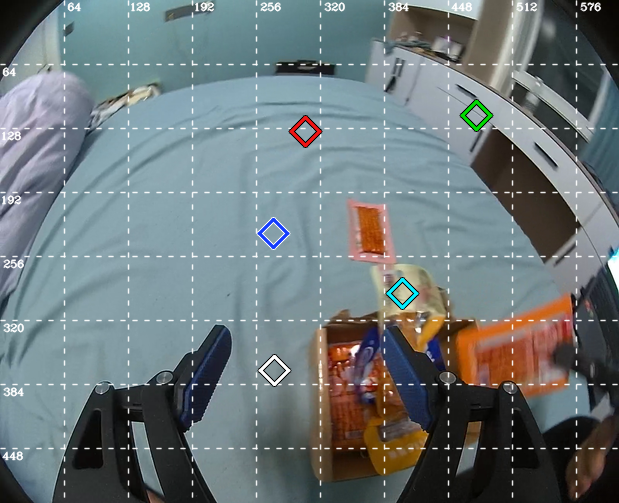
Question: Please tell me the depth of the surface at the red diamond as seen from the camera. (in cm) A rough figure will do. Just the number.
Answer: 47

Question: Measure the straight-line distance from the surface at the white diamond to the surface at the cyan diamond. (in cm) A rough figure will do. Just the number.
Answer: 15

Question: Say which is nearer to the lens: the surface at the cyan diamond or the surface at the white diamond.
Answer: surface at the cyan diamond

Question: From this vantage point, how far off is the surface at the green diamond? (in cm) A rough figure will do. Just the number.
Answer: 80

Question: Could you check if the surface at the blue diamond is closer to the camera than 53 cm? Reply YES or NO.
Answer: YES.

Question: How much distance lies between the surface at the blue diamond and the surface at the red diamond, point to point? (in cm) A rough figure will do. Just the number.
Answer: 30

